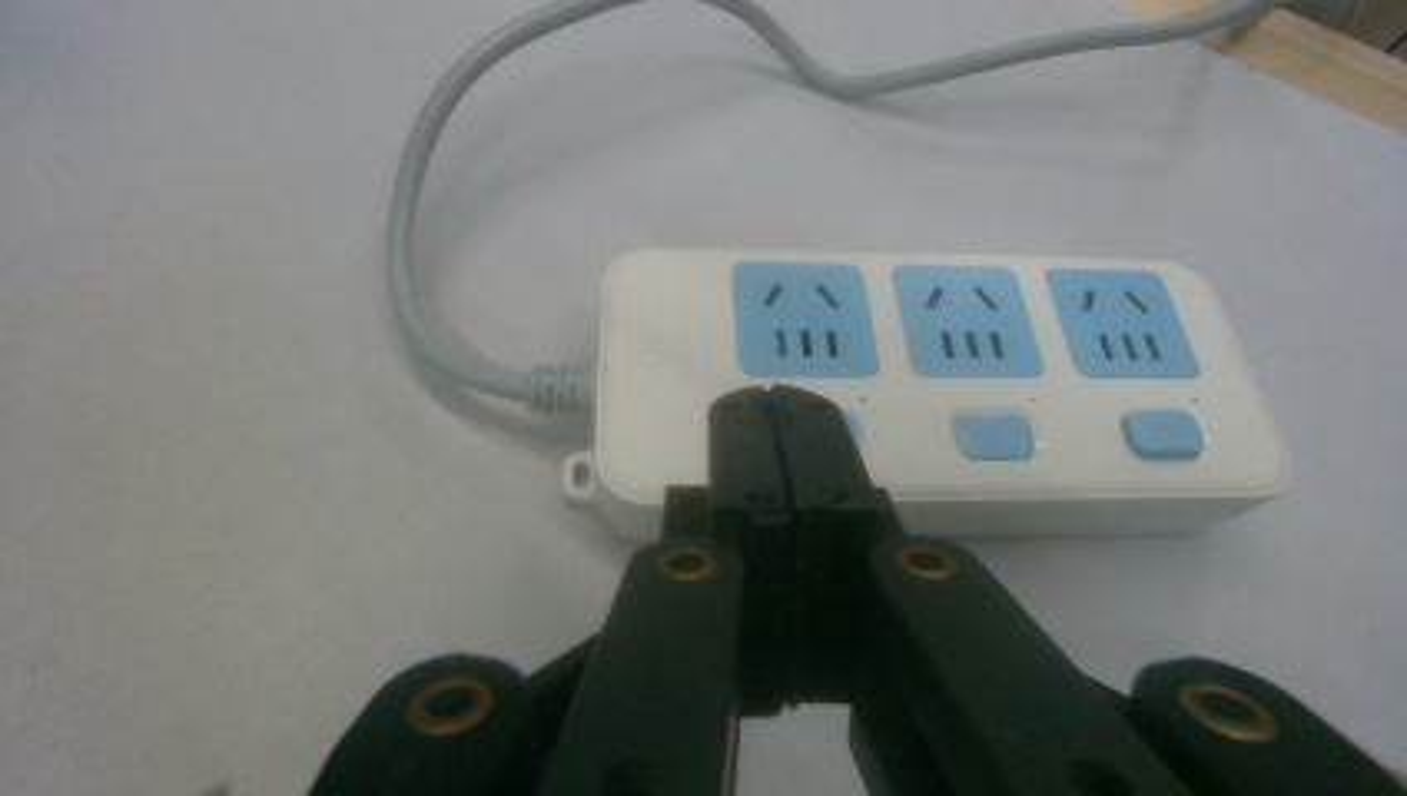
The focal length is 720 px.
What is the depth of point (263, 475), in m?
0.180
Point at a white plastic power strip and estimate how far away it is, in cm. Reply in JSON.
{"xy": [937, 399], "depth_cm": 17.1}
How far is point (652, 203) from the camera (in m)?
0.233
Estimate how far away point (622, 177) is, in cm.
23.7
